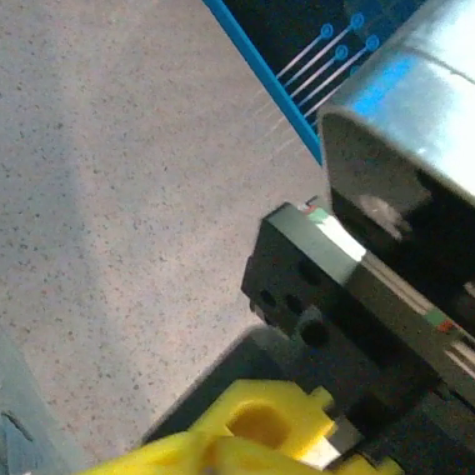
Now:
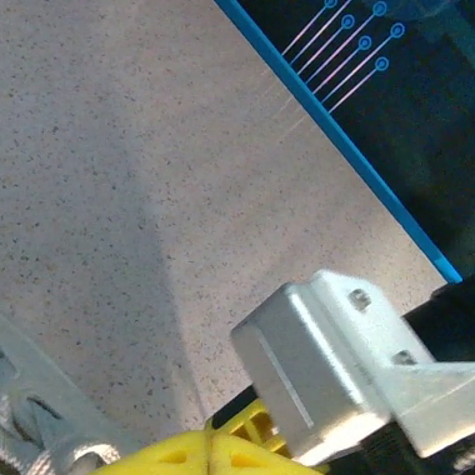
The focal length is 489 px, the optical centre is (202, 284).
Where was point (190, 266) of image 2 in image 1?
[181, 269]
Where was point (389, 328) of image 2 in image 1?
moved
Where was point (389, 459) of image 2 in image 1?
moved
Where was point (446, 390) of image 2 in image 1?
moved
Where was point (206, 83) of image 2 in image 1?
[205, 96]
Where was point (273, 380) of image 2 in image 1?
moved
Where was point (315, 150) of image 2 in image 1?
[303, 170]
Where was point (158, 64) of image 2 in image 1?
[160, 74]
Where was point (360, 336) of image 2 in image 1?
moved
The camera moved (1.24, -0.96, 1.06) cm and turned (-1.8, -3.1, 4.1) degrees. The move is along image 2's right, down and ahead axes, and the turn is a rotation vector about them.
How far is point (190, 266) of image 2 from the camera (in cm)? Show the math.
Match in image 1: (181, 269)
Lens distortion: small
With the camera's turn undone = (181, 269) rotated by (1.8, 3.1, -4.1) degrees = (206, 254)
Disparity in x = 206 − 190 = 16 px
Pixels from centre = 206 − 202 = 4 px
Depth = (focal length × move right − pixels from centre × move ahead) / disparity = (489 × 1.24 − 4 × 1.06) / 16 = (606.36 − 4.24) / 16 = 602.12 / 16 = 37.6 cm
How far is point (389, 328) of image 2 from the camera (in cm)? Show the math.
Match in image 1: it moved, so can't triangulate
Depth ≈ 12.8 cm
